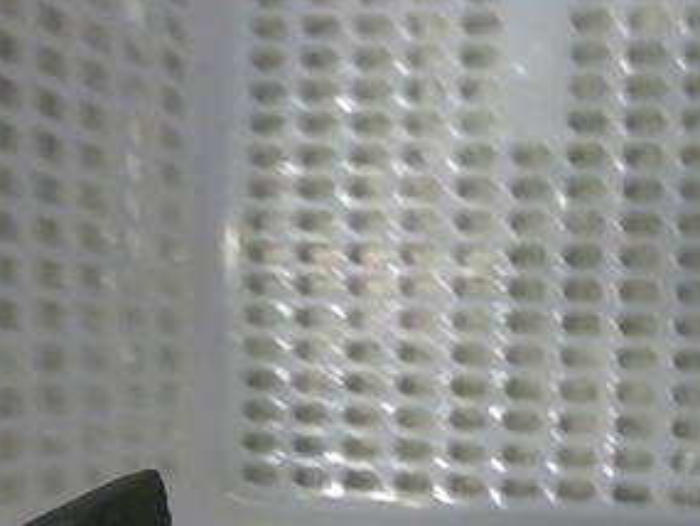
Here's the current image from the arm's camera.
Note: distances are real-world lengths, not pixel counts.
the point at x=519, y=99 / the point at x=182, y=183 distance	10.0 cm
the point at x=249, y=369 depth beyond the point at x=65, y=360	4.9 cm
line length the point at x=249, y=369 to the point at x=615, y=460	11.3 cm
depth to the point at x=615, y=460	26.4 cm
